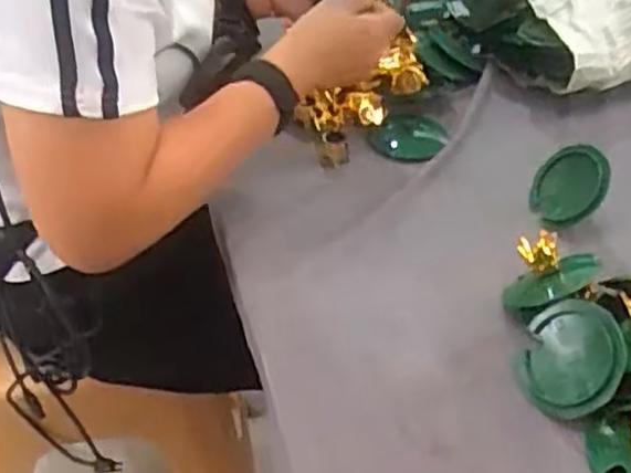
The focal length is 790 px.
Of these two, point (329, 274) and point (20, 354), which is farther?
point (20, 354)

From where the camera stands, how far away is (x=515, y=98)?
0.849 meters

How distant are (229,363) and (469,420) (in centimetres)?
31.7

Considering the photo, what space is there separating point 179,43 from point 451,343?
34.2cm

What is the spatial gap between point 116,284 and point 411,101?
347 millimetres

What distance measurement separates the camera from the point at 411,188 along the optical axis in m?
0.709

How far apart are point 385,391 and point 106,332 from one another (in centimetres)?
31.6

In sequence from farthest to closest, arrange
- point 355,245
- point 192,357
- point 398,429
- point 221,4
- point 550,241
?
point 221,4, point 192,357, point 355,245, point 550,241, point 398,429

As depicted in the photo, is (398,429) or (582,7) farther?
(582,7)

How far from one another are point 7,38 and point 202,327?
0.310 metres

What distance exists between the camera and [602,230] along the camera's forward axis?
667 millimetres

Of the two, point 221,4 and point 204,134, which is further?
point 221,4

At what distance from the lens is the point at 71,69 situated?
547 millimetres

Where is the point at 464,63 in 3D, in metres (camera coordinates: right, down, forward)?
(0.166, -0.192, 0.869)

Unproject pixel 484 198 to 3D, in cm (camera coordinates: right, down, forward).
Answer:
(14.7, -3.3, 68.1)

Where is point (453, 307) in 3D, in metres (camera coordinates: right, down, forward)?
(0.104, 0.054, 0.591)

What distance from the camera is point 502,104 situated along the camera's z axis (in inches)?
33.03

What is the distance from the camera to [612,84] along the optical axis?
0.815 meters

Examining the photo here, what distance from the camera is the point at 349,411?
52.8 cm

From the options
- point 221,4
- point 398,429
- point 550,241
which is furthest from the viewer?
point 221,4

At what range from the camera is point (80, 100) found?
53.6 centimetres

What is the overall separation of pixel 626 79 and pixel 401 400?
485 mm

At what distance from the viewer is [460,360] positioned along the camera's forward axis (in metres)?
0.551
